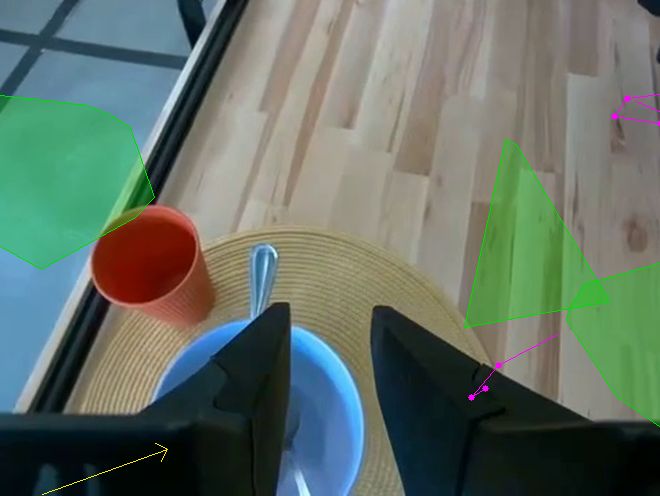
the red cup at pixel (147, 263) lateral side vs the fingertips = Left
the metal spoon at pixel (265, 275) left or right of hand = Left
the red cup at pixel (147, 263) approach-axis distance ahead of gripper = 267mm
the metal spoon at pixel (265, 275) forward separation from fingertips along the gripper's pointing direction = 212mm
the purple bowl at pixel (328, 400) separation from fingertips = 264mm
